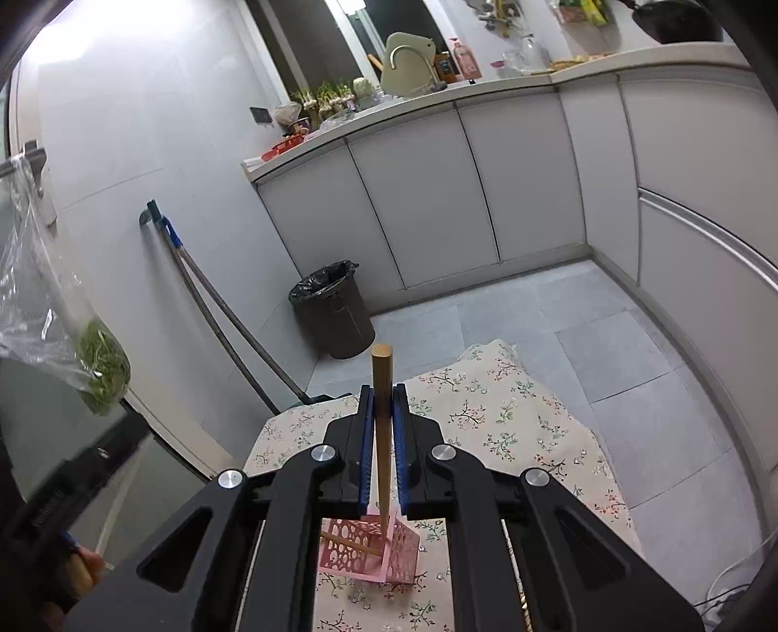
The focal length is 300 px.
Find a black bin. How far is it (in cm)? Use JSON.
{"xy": [328, 304], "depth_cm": 101.4}
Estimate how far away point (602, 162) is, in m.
0.67
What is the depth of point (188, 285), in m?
0.56
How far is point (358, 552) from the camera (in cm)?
26.7
